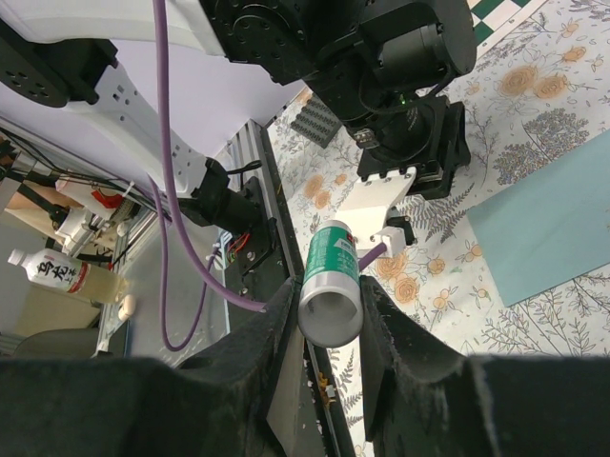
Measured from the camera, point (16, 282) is 2.318 metres away.
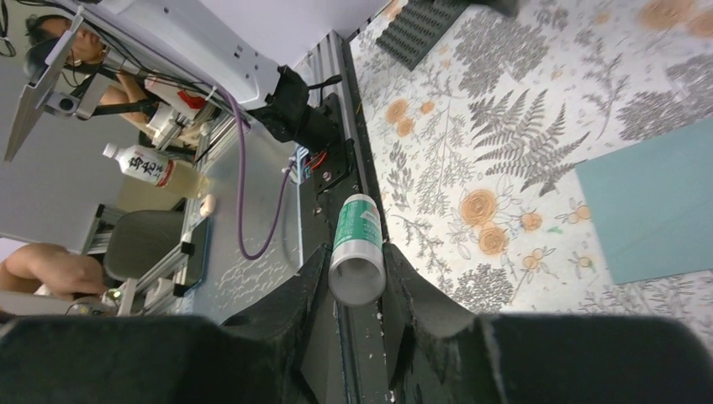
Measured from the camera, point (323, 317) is 0.107 metres away.
